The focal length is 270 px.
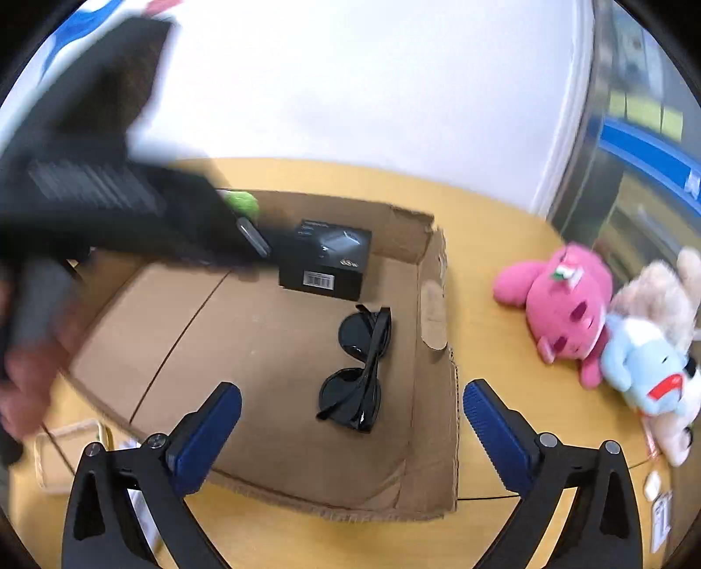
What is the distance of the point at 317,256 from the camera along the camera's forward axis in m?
0.315

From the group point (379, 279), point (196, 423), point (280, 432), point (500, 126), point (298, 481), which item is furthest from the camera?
point (500, 126)

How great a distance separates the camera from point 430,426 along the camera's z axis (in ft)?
0.625

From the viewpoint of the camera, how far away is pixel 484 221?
0.595 metres

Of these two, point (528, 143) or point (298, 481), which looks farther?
point (528, 143)

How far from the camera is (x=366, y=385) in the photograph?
0.804 ft

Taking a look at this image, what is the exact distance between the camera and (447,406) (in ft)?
0.578

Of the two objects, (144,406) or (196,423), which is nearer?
(196,423)

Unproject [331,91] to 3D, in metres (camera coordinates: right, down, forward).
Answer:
(-0.055, -0.607, 0.600)

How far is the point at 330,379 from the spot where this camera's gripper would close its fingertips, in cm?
13.1

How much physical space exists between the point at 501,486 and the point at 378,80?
89.2cm

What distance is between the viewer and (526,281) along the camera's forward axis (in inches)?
12.47

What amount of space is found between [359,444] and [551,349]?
29.1cm

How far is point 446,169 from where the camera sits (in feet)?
2.401

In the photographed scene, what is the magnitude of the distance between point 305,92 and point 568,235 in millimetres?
902

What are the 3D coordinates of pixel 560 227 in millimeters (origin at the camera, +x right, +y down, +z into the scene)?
(674, -240, 646)

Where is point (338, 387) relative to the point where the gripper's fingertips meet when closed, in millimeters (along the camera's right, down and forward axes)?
(-13, 45, 118)

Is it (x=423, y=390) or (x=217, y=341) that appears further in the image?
(x=217, y=341)

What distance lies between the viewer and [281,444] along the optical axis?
205 mm

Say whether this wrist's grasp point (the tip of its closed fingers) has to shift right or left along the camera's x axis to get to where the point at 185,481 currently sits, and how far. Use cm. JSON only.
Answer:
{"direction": "left", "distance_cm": 5.1}

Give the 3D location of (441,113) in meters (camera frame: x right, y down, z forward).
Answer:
(0.265, -0.549, 0.607)

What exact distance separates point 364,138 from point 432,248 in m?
0.545

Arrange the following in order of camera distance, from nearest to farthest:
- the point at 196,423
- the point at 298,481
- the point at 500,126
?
the point at 196,423, the point at 298,481, the point at 500,126

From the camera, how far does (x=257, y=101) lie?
2.043 feet

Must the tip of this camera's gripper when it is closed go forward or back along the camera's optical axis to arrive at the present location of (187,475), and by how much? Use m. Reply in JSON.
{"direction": "back", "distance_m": 0.072}

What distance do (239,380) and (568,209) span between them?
942mm

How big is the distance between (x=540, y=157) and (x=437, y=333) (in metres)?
0.844
